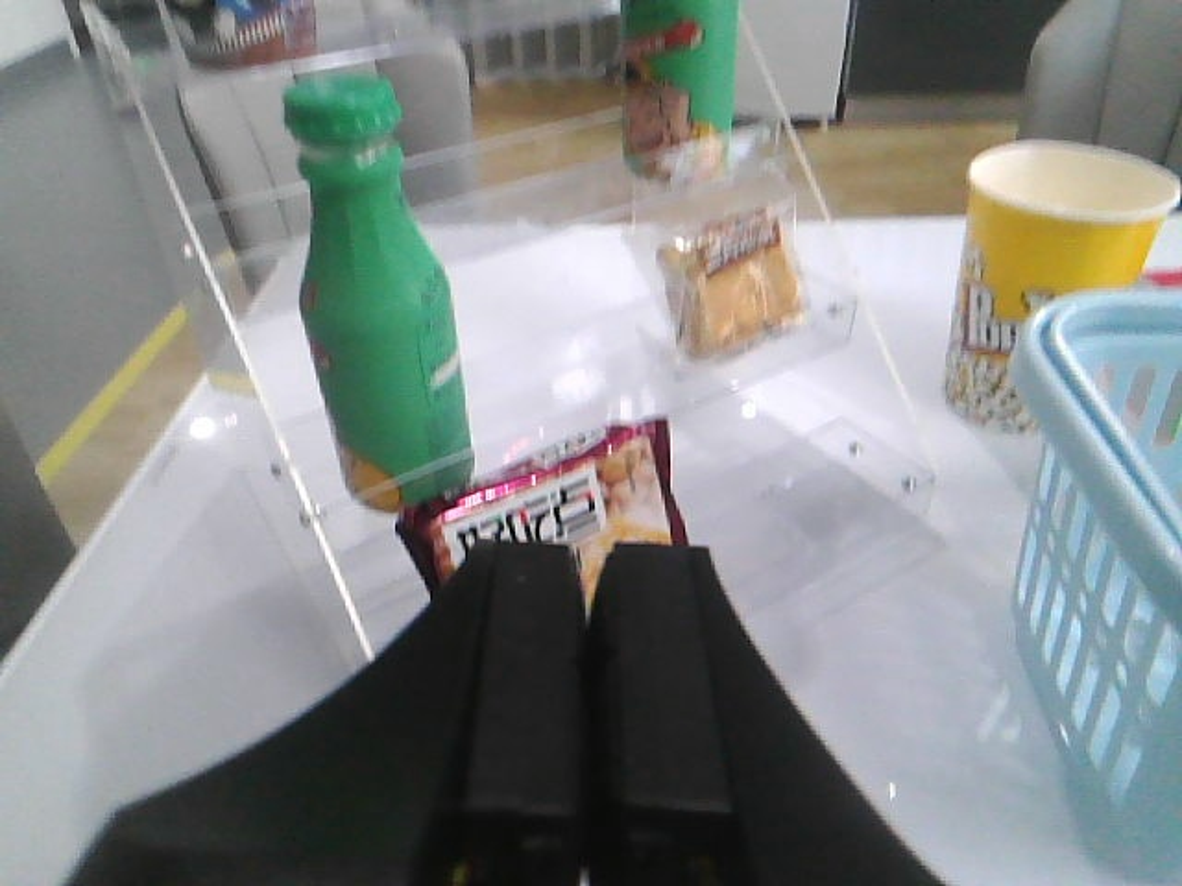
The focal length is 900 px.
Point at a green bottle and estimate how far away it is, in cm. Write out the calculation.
Pixel: (375, 294)
Edges: (319, 77), (425, 499)
Size in pixels = √((425 - 319)² + (499 - 77)²) = 435 px
Real size ≈ 19.0 cm
Distance = focal length × real size / size in pixels = 900 × 19.0 / 435 = 39.3 cm
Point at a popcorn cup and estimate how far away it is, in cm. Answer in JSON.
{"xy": [1064, 213], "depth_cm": 52.1}
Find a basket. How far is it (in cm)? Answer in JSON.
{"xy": [1097, 355], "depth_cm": 42.8}
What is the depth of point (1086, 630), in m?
0.396
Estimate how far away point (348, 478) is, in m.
0.435
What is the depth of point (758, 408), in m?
0.674
